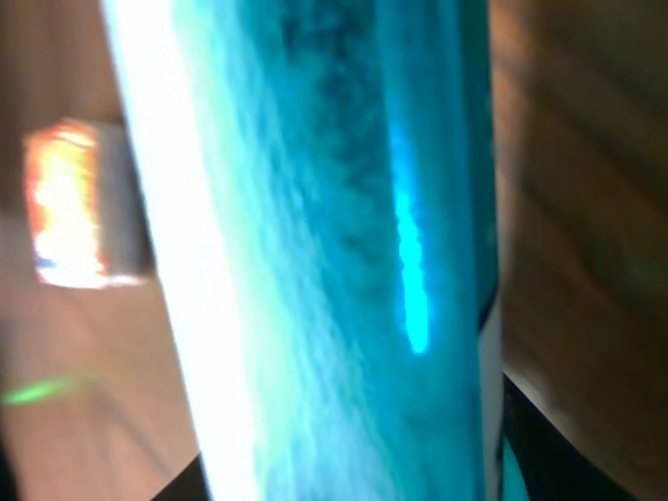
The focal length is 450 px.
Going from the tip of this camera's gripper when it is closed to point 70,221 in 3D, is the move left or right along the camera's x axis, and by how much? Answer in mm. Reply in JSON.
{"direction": "left", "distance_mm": 125}

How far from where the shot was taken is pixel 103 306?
25.5cm

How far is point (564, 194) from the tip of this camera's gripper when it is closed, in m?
0.066

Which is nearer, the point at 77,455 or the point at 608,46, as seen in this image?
the point at 608,46

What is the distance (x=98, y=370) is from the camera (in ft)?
0.866

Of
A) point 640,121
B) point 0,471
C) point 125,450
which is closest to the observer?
point 640,121

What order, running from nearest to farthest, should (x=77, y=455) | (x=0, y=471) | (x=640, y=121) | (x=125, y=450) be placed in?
(x=640, y=121) < (x=125, y=450) < (x=77, y=455) < (x=0, y=471)

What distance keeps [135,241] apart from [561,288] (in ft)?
0.608

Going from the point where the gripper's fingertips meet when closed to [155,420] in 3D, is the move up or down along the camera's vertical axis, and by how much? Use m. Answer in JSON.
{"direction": "down", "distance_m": 0.049}

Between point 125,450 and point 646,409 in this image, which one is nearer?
point 646,409

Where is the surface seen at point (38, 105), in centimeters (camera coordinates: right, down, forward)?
(-18.4, -9.1, 29.4)

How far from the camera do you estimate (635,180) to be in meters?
0.091

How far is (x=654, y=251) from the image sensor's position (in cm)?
9.0

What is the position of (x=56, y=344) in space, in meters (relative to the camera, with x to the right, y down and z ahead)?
(-0.176, 0.060, 0.300)

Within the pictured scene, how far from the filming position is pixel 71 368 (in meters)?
0.287

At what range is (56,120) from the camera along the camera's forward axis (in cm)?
27.8

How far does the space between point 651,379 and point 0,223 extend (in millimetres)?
415

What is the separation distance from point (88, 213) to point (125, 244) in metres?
0.020

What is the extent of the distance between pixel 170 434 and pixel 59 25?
0.236 meters

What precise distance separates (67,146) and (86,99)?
2.25 inches

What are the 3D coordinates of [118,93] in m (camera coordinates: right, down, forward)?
(-0.106, -0.077, 0.230)

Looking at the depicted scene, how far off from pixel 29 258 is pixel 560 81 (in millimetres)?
343

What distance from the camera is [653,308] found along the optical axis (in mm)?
90

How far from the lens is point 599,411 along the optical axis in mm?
98

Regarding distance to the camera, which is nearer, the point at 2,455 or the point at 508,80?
the point at 508,80

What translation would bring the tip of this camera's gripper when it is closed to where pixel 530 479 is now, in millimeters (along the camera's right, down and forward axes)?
(19, -5, -38)

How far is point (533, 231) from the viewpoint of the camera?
0.105m
